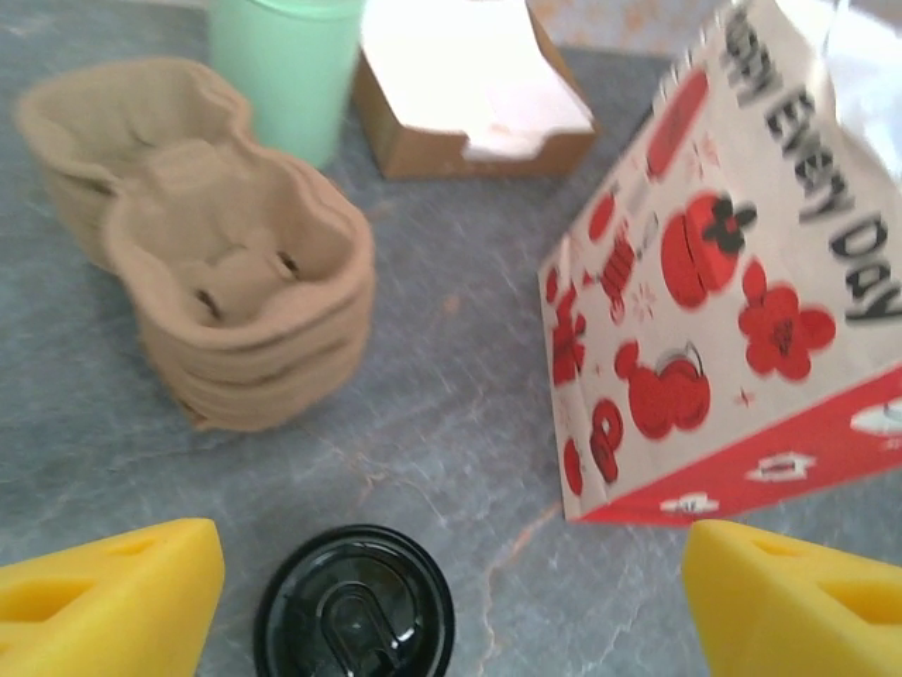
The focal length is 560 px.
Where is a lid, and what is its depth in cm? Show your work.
Pixel: (355, 621)
Edges: (261, 600), (450, 600)
Span in the image = 450 - 261 = 189 px
True span: about 9.1 cm
Distance = focal length * true span / span in the image = 560 * 9.1 / 189 = 27.0 cm
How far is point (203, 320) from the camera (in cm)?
25.4
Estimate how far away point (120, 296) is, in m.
0.355
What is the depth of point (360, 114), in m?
0.495
